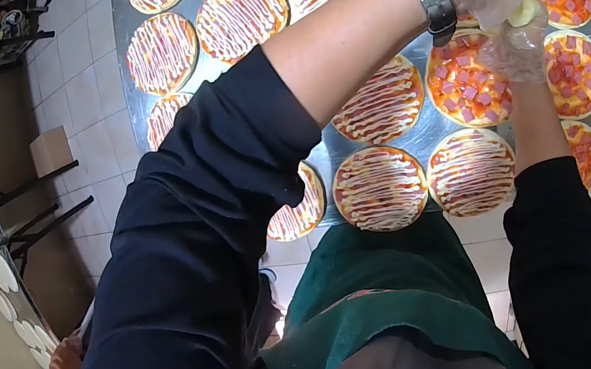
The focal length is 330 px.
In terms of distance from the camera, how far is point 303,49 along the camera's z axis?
0.573 ft

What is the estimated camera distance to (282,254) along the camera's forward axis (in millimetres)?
1489

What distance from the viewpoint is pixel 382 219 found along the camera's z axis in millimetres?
533

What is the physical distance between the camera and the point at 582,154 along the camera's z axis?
1.320 ft

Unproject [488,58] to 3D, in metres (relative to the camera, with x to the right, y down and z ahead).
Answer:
(0.225, -0.160, 0.333)

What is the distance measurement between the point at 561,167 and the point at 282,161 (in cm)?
28.5

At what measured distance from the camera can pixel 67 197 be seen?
1.787 meters

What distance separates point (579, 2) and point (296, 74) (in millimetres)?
502

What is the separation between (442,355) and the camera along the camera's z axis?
7.19 inches

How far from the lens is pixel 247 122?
0.604ft

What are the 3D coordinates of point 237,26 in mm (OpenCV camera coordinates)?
(-100, -250, 482)

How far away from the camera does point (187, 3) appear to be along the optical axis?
508mm

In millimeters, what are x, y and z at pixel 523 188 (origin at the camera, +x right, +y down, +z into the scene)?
(252, 0, 309)

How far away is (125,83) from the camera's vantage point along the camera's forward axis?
1.908 feet
